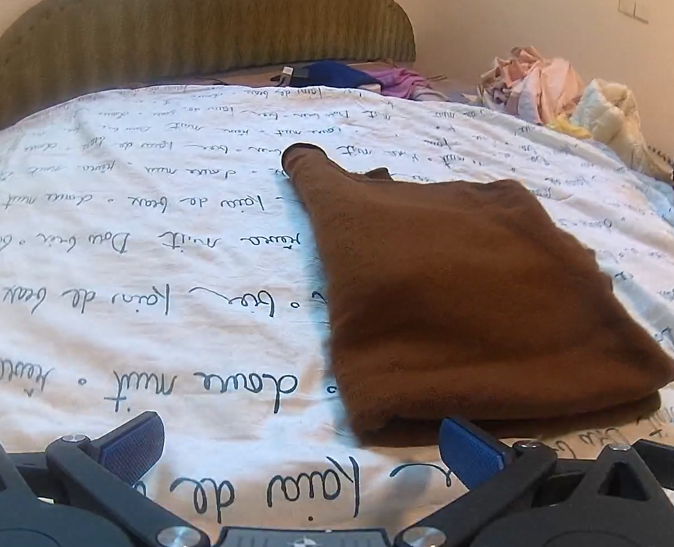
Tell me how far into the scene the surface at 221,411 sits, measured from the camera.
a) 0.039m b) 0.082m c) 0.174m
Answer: c
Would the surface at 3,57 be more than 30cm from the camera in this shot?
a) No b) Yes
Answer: b
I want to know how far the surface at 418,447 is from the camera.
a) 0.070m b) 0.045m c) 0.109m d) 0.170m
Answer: d
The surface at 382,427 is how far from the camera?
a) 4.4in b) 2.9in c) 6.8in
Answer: c
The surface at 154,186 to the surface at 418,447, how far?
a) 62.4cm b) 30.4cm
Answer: b
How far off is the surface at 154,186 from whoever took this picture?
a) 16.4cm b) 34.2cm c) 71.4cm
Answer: b
